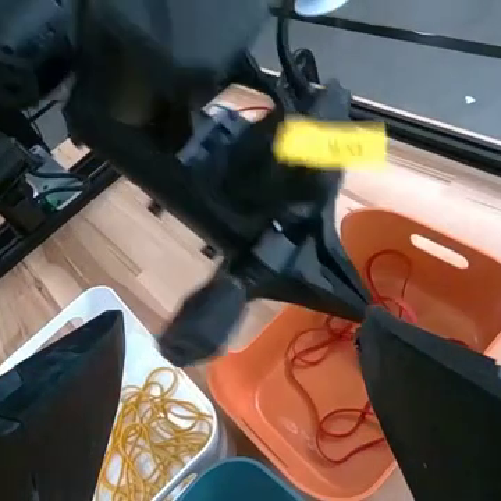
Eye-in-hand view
Compared with the jaws, the orange basket located at <462, 297> is off to the right.
The distance between the lens and the orange basket located at <462, 297> is 14 inches.
Lining the jaws up with the white basket located at <212, 454> requires a translation of 0 inches to the left and 7 inches down.
The depth at the white basket located at <212, 454> is 12 inches.
